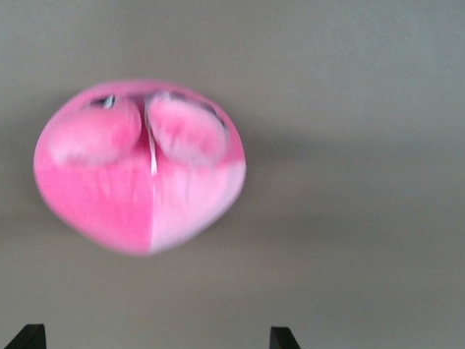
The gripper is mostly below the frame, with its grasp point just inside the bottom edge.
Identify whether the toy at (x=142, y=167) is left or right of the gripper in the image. left
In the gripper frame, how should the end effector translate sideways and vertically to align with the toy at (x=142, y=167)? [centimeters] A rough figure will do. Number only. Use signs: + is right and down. [-2, -7]
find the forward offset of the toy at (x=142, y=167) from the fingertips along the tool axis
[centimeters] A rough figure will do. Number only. 10
